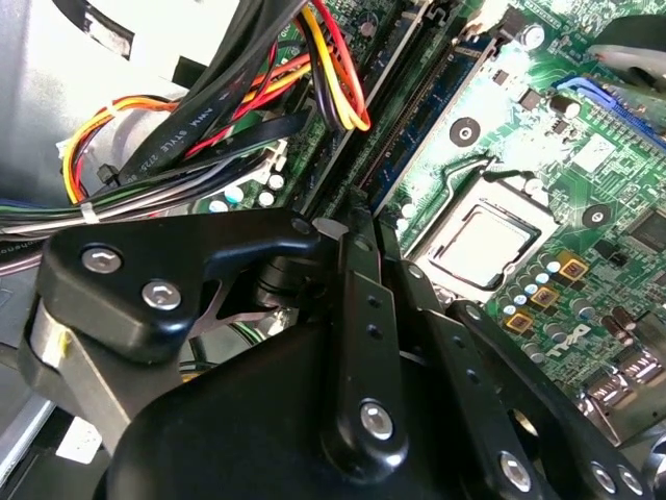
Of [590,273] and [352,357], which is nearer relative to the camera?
[352,357]

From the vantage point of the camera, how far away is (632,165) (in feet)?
0.553

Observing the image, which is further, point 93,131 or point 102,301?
point 93,131

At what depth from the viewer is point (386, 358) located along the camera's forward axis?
0.078 metres

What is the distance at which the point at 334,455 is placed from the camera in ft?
0.201

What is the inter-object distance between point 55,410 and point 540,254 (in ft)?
0.738

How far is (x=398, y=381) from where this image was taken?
0.074m

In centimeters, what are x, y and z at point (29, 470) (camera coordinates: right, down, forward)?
(-14.3, 10.5, 19.3)

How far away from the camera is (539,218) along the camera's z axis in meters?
0.176

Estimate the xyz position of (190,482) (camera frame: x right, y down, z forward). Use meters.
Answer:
(-0.017, 0.029, 0.050)

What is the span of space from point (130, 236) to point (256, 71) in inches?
1.91

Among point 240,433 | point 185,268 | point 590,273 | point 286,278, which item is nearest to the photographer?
point 240,433

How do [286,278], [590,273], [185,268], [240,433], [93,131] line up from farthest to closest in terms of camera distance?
1. [590,273]
2. [93,131]
3. [286,278]
4. [185,268]
5. [240,433]

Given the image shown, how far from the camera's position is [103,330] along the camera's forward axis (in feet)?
0.219

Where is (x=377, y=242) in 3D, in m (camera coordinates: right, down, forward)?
(0.015, -0.002, 0.138)

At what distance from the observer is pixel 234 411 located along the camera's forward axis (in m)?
0.062

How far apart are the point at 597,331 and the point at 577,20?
6.13 inches

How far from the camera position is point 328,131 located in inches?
6.12

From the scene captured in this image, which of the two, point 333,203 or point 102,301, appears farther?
point 333,203

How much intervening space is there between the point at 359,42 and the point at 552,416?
4.99 inches

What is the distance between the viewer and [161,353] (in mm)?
69

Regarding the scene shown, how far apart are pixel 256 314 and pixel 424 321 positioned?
0.045 metres
